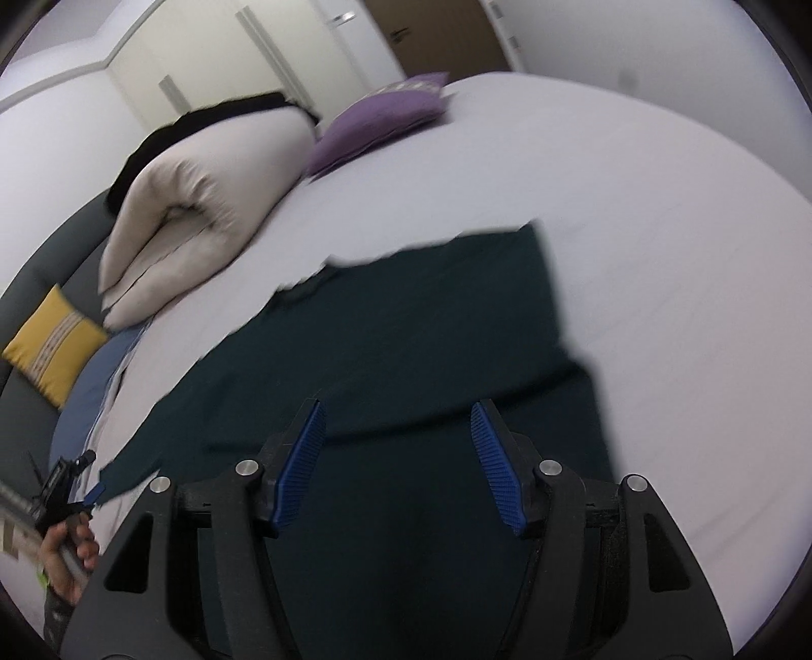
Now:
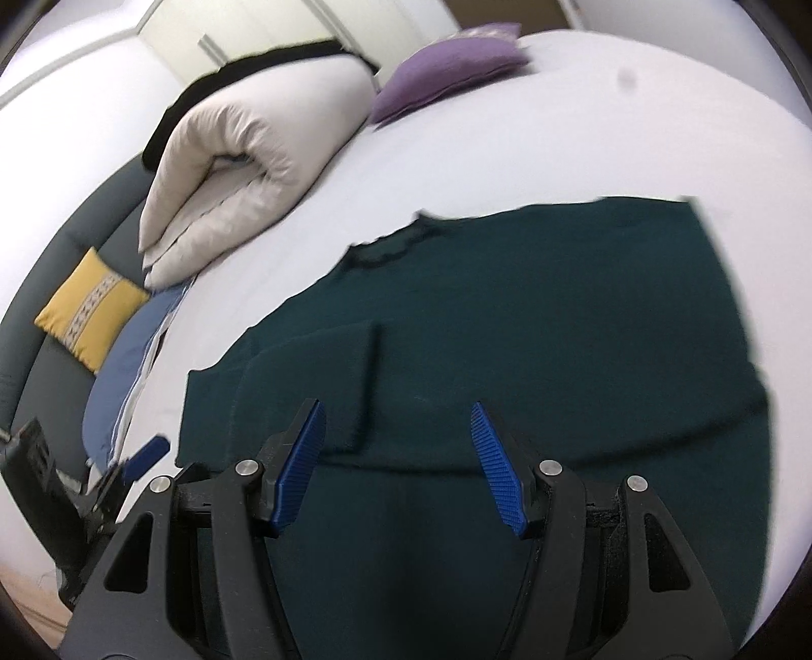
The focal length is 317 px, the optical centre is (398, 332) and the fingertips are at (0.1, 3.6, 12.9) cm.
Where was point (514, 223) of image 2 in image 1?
[394, 262]
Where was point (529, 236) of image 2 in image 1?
[405, 271]
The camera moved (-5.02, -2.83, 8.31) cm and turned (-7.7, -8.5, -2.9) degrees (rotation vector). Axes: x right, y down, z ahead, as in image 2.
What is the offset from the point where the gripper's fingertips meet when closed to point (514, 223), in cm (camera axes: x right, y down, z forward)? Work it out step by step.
Match in image 1: (394, 262)
Lens distortion: too large to triangulate
Estimated depth ≈ 24.2 cm
Right of the camera ≈ 9.7 cm
Down from the camera ≈ -9.1 cm
From the fingertips = (right, down, depth) − fingertips = (9.7, -9.1, 24.2) − (0.1, 3.6, 12.9) = (9.6, -12.7, 11.3) cm
Would the fingertips close on that exact spot? no
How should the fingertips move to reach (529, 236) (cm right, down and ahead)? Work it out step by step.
Match in image 1: (405, 271)
Lens distortion: too large to triangulate
Estimated depth ≈ 22.4 cm
Right of the camera ≈ 10.2 cm
Down from the camera ≈ -7.4 cm
From the fingertips = (right, down, depth) − fingertips = (10.2, -7.4, 22.4) − (0.1, 3.6, 12.9) = (10.1, -11.0, 9.5) cm
Would the fingertips close on that exact spot? no
